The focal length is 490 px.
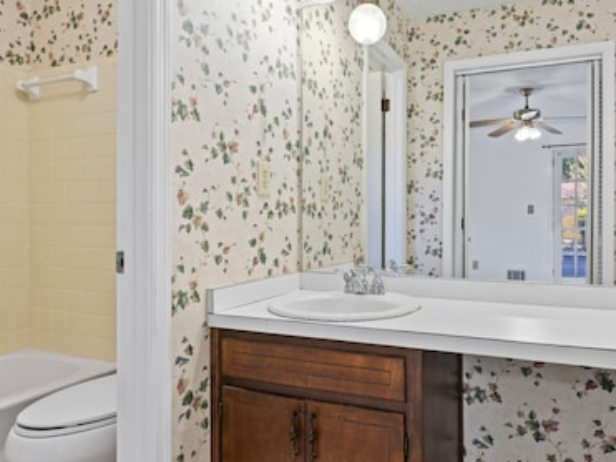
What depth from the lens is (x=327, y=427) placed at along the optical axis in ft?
4.71

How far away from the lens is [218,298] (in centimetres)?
162

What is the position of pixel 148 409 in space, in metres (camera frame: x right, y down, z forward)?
(-0.43, 0.49, 1.45)

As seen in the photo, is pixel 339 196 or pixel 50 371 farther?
pixel 50 371

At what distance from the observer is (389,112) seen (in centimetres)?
194

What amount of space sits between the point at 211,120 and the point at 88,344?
5.65ft

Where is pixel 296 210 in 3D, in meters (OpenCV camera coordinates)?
(-0.04, -0.09, 2.06)

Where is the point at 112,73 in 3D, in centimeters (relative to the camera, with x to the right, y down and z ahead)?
(-100, -82, 267)

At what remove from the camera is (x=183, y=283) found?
1526mm

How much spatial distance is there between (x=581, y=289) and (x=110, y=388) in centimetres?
184

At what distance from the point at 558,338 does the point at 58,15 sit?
298 centimetres

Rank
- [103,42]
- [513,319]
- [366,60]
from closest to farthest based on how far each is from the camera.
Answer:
[513,319] → [366,60] → [103,42]

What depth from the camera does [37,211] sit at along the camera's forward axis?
9.68 feet

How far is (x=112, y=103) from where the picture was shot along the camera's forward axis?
2652 millimetres

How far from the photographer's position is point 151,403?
1.45 metres

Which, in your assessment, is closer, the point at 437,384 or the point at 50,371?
the point at 437,384

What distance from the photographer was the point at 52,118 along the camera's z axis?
2.88 meters

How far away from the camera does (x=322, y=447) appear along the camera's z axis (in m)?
1.44

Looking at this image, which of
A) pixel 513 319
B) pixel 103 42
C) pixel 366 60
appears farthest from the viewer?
pixel 103 42

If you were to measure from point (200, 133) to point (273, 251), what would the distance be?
56 cm

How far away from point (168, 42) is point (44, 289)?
202 cm

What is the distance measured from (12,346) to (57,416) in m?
1.30
